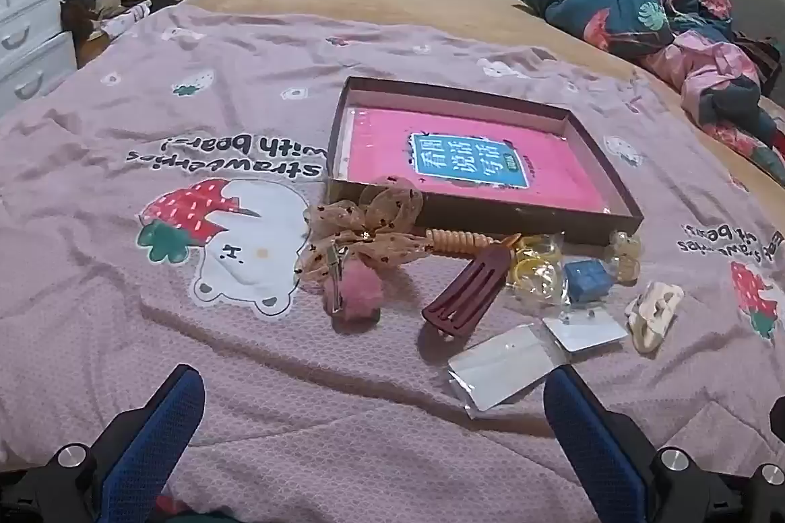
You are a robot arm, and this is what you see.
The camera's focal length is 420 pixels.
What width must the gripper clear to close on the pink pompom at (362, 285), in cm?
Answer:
2.9 centimeters.
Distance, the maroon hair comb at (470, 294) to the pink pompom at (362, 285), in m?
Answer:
0.081 meters.
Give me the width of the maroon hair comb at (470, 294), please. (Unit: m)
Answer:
0.032 meters.
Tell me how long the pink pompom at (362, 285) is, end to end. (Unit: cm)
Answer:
4.2 centimeters.
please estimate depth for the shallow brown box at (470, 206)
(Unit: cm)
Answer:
33.3 centimeters.
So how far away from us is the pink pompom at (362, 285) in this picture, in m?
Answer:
0.266 meters.
